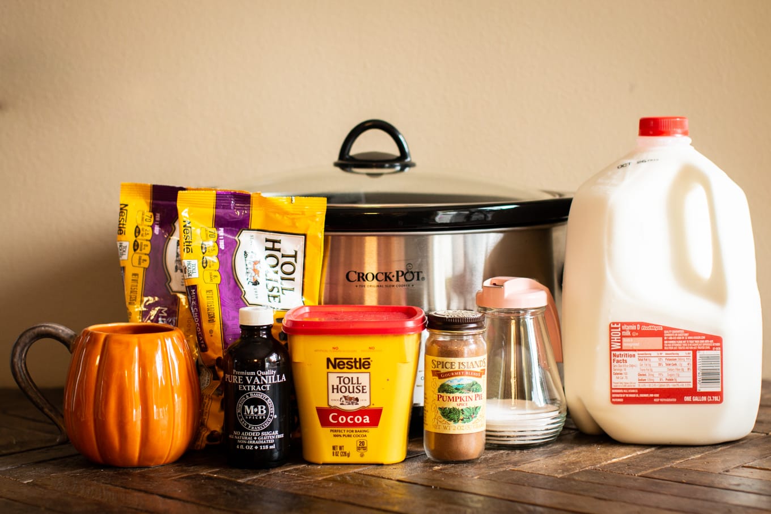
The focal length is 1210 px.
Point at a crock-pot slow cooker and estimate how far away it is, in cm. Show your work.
Position in the image: (424, 230)
Endpoints: (257, 186), (563, 251)
Span in the image = sqrt((563 - 257)**2 + (251 - 186)**2) = 313 px
Real span ~ 25.9 cm
Depth = focal length * real span / span in the image = 1210 * 25.9 / 313 = 100.1 cm
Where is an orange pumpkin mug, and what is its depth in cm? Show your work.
Position in the image: (120, 391)
Endpoints: (14, 346), (197, 423)
Span in the image = sqrt((197 - 14)**2 + (423 - 346)**2) = 199 px
Real span ~ 15.2 cm
Depth = focal length * real span / span in the image = 1210 * 15.2 / 199 = 92.4 cm
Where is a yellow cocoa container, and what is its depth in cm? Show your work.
Position in the image: (355, 379)
Endpoints: (355, 305), (355, 462)
Span in the image = 462 - 305 = 157 px
Real span ~ 12.1 cm
Depth = focal length * real span / span in the image = 1210 * 12.1 / 157 = 93.3 cm
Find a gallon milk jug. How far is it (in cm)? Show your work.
Position in the image: (661, 297)
Endpoints: (657, 119), (666, 443)
Span in the image = sqrt((666 - 657)**2 + (443 - 119)**2) = 324 px
Real span ~ 25.7 cm
Depth = focal length * real span / span in the image = 1210 * 25.7 / 324 = 96.0 cm
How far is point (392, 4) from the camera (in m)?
1.218
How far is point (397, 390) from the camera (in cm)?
93.0
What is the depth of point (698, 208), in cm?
95.7
